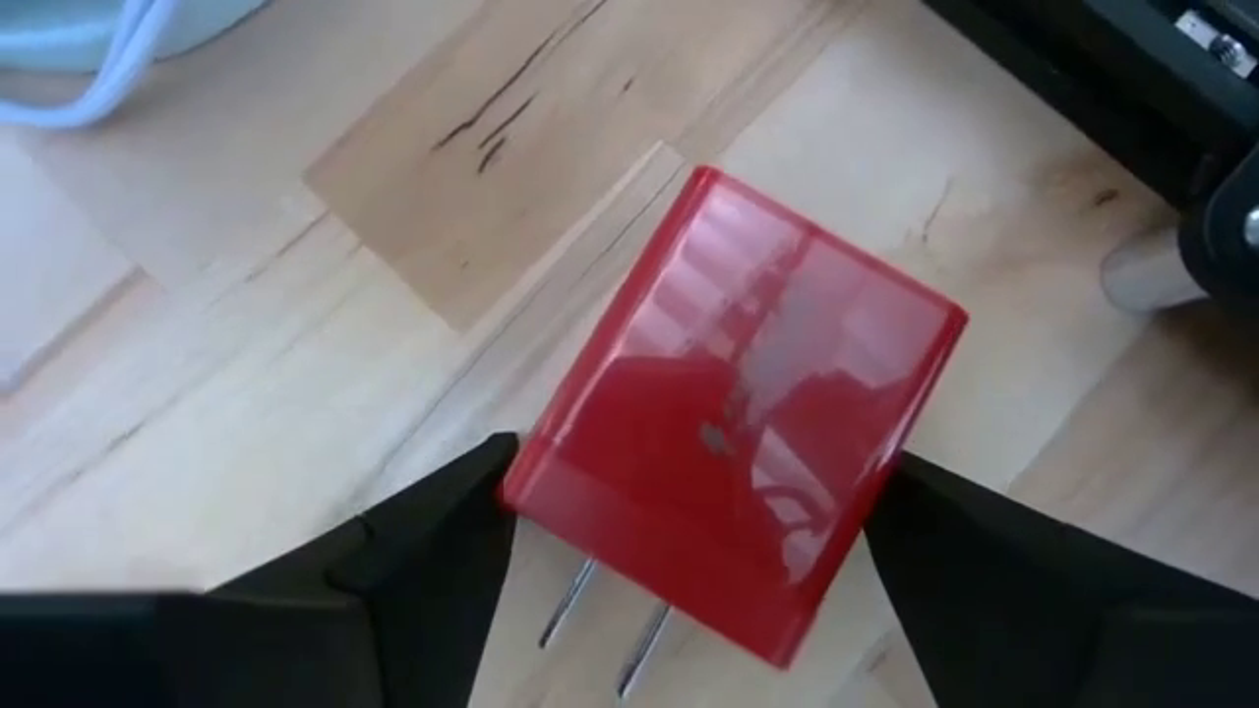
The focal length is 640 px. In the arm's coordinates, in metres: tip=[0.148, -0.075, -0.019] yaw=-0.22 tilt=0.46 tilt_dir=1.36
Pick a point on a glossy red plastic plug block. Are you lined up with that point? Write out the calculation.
Glossy red plastic plug block: at (738, 394)
Spot straight below the gripper: (691, 465)
Gap right in the picture ≈ 0.005 m
Gap up in the picture ≈ 0.011 m
Picture right, in the arm's axes = (cos(yaw), sin(yaw)) = (cos(-0.22), sin(-0.22)) = (0.976, -0.218)
Picture up, in the arm's axes = (-sin(yaw), cos(yaw)) = (0.218, 0.976)
Move = gap right · picture right + gap up · picture up = 0.005 · (0.976, -0.218) + 0.011 · (0.218, 0.976) = (0.007, 0.010) m
New position = tip + move = (0.148, -0.075) + (0.007, 0.010) = (0.155, -0.065) m
Distance to move = √(0.007² + 0.010²) = 0.012 m
Lined up (within 0.02 m)? 0.012 < 0.02, so yes
